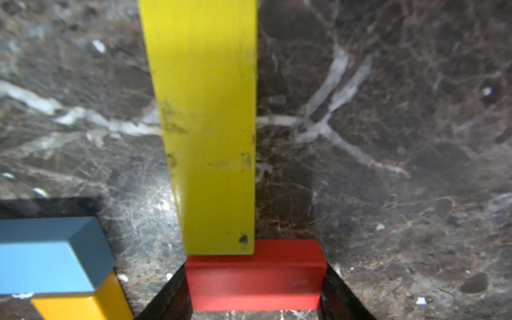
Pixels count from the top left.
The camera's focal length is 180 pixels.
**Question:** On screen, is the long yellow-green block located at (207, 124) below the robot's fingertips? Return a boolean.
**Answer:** false

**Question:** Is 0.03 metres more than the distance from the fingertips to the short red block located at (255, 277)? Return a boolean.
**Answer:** true

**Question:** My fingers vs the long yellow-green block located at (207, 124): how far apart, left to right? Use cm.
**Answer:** 1.5 centimetres left

